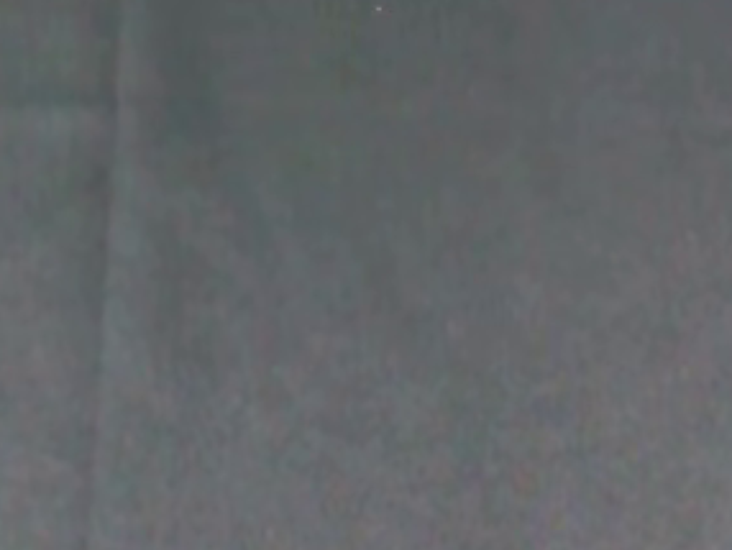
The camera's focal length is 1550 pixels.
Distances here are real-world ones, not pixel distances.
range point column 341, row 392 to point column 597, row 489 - 6.5 cm
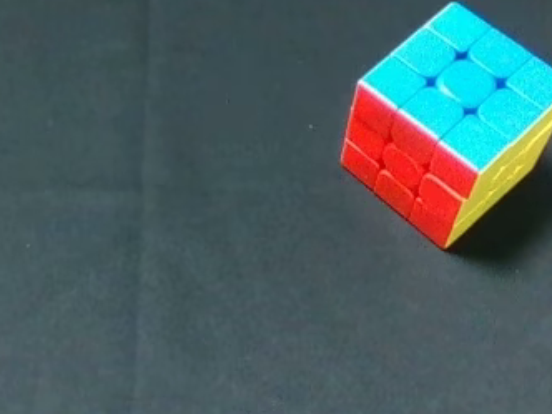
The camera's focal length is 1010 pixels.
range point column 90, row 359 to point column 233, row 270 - 6.9 cm
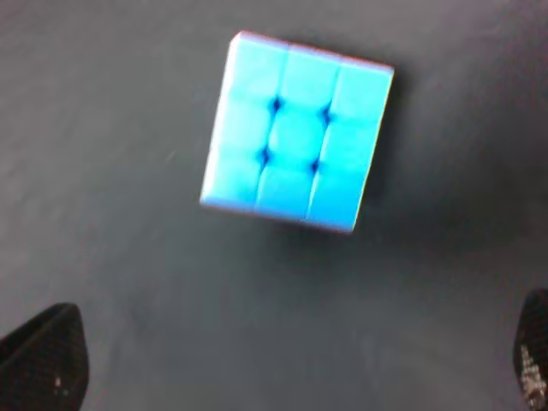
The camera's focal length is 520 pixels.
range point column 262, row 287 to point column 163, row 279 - 4.4 cm
